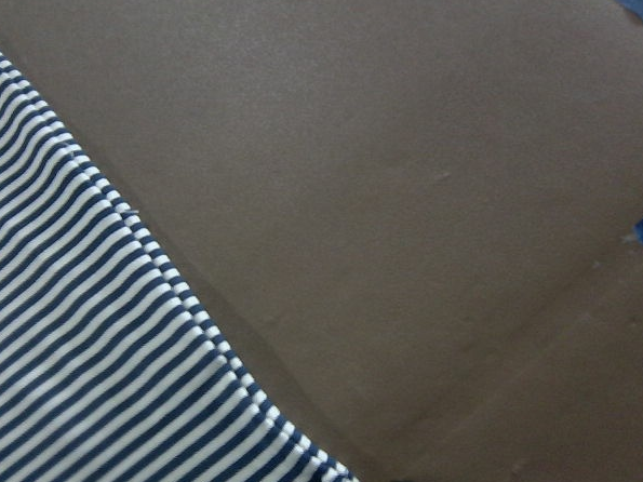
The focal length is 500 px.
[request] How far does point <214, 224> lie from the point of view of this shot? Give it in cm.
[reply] 17.6 cm
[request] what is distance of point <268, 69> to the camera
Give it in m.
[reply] 0.185 m
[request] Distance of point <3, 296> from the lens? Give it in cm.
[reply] 16.7 cm
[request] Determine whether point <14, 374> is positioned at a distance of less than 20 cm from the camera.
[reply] Yes
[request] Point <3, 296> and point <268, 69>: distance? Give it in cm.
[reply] 12.1 cm
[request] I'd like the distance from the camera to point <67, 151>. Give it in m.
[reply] 0.173 m
